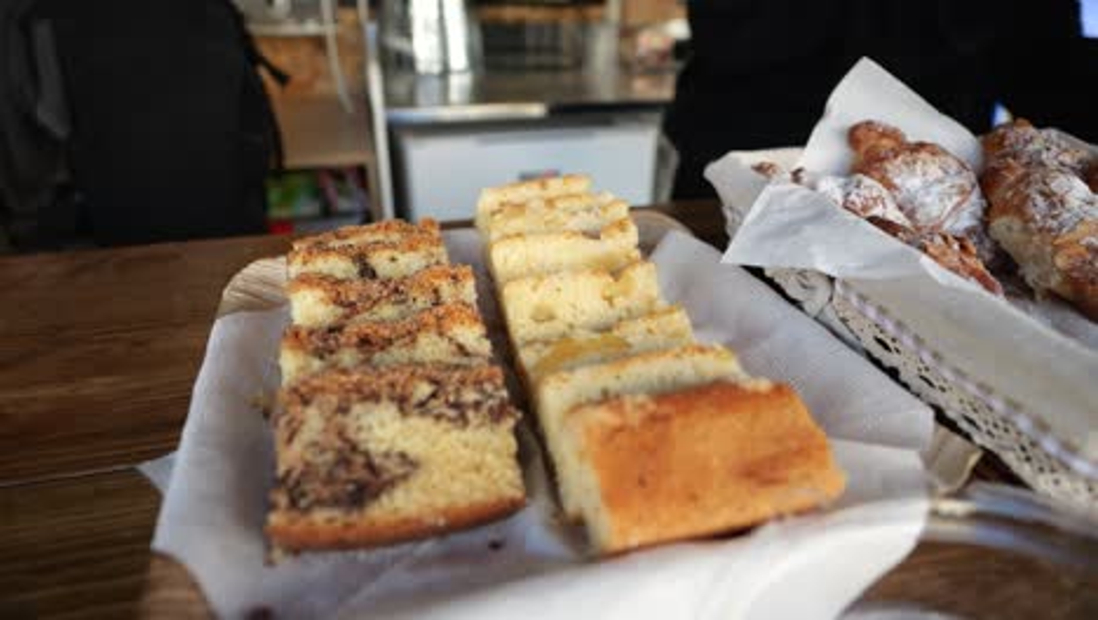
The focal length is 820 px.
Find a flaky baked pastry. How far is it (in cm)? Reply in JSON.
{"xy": [892, 221], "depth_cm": 41.0}
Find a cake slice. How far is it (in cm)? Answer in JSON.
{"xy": [693, 463], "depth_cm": 28.2}
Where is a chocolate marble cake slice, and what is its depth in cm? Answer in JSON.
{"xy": [392, 456], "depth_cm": 30.1}
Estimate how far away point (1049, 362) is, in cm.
30.0
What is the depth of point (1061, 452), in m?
0.299
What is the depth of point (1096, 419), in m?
0.289
